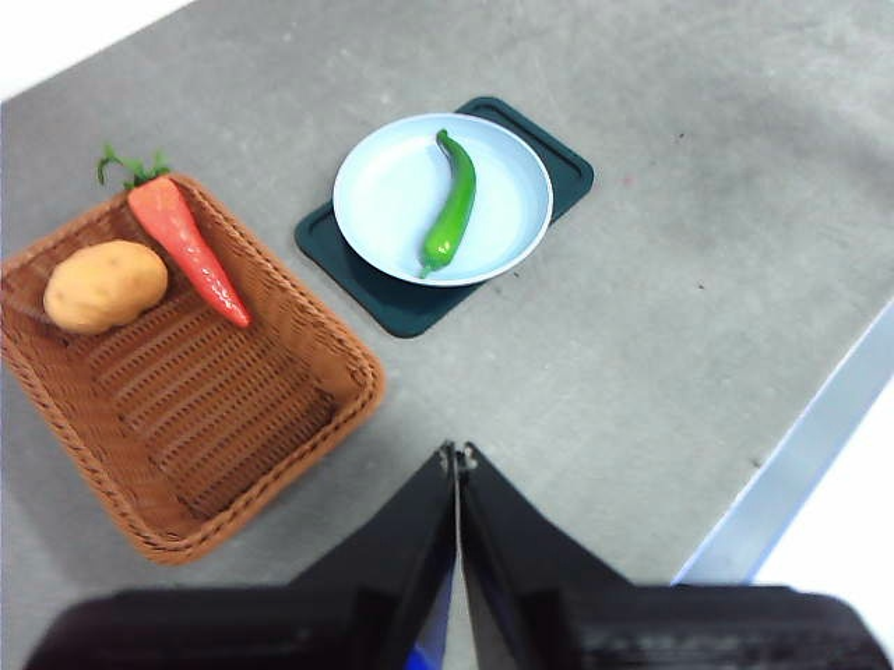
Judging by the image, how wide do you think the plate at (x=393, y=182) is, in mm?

206

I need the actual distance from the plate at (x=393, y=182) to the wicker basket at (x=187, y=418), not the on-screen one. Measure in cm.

28.9

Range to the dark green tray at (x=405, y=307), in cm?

55.3

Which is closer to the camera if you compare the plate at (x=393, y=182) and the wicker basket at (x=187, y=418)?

wicker basket

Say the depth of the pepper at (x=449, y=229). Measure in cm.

57.1

